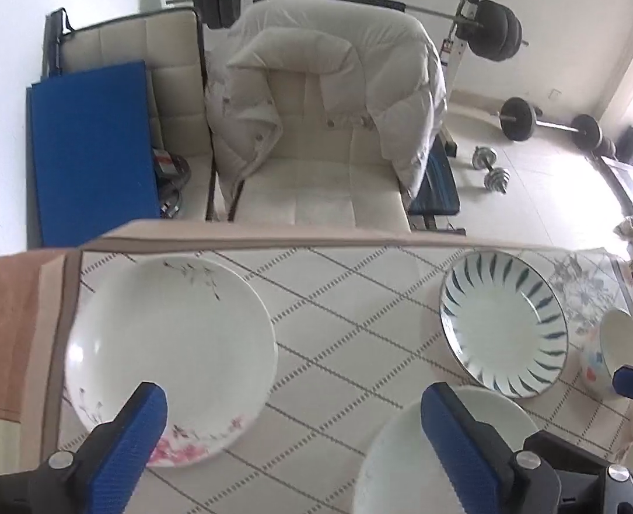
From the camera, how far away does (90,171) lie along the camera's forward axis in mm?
686

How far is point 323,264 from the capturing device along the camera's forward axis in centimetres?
41.1

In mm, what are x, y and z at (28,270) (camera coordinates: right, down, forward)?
(-379, 9, 360)

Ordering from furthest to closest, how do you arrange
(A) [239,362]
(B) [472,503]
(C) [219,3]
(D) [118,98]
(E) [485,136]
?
(E) [485,136] > (C) [219,3] > (D) [118,98] > (A) [239,362] > (B) [472,503]

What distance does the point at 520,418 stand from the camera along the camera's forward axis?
286mm

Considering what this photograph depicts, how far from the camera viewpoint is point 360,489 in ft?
0.792

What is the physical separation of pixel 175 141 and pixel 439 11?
1.628 m

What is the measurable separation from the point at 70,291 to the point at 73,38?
28.61 inches

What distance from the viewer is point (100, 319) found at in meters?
0.335

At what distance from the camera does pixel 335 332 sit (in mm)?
366

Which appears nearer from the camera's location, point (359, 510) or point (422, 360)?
point (359, 510)

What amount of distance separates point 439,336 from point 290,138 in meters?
0.683

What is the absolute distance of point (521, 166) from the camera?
5.935 feet

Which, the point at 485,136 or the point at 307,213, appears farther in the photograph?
the point at 485,136

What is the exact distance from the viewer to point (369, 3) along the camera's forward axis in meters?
1.304

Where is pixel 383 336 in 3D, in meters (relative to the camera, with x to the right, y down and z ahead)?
(0.071, 0.083, 0.369)

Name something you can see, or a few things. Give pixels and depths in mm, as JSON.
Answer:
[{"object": "pink-flower plate", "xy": [170, 356], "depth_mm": 331}, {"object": "blue-leaf plate", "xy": [503, 324], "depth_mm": 392}]
